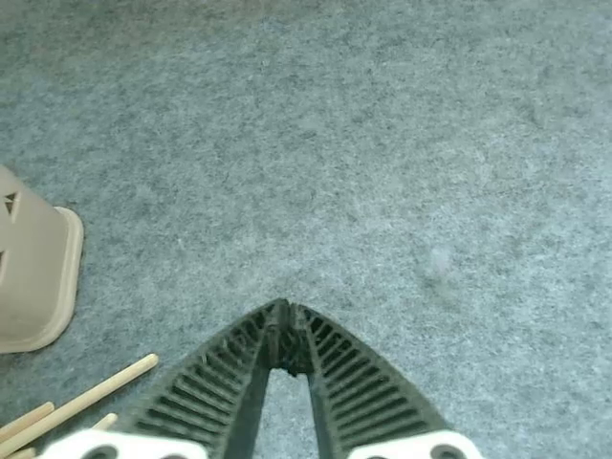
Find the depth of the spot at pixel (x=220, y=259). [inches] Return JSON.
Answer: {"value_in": 8.1}
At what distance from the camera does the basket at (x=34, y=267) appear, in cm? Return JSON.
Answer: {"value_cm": 18.2}
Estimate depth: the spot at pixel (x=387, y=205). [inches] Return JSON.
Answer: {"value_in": 8.4}
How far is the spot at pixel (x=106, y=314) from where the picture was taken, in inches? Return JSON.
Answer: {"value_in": 7.8}
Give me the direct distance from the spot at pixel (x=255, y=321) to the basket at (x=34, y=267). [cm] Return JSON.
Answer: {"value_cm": 12.3}
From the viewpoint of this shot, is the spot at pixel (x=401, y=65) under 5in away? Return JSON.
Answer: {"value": false}
